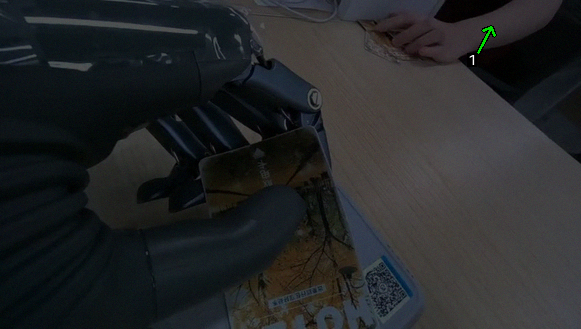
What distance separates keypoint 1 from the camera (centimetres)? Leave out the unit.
44.8
